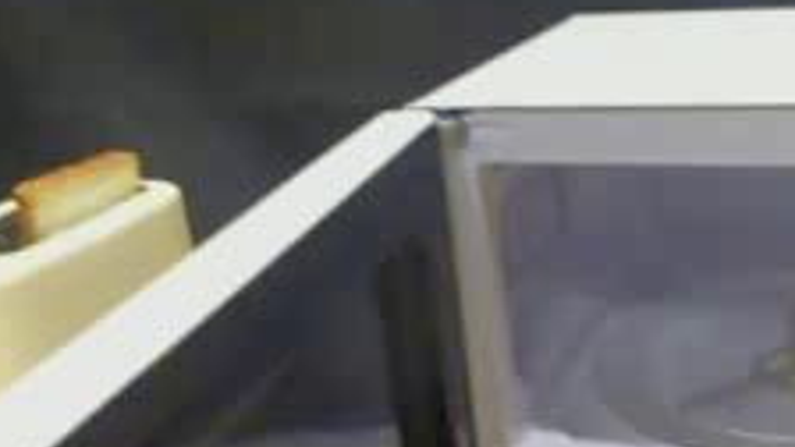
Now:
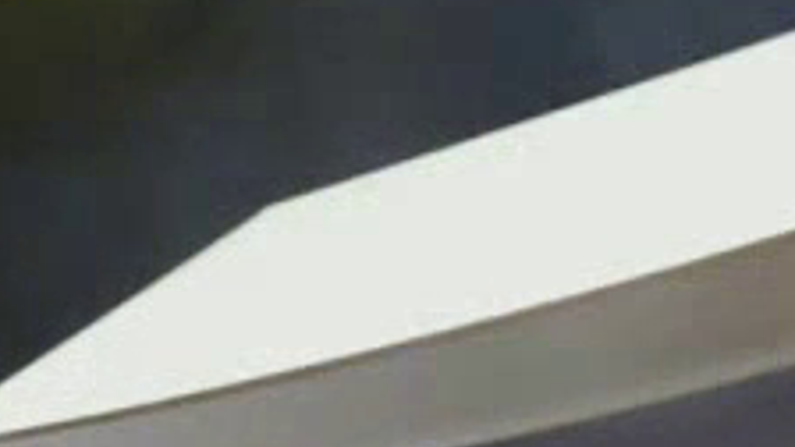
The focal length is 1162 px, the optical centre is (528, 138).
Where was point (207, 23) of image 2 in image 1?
out of view
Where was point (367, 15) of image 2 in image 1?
out of view
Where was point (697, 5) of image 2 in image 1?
out of view
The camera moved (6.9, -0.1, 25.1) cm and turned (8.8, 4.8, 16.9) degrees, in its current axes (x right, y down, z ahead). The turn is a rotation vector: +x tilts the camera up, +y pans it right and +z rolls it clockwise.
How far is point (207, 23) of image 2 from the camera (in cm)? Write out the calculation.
In image 1: out of view, so can't triangulate
Depth ~ 59.3 cm
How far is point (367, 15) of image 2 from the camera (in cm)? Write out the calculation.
In image 1: out of view, so can't triangulate
Depth ~ 57.6 cm
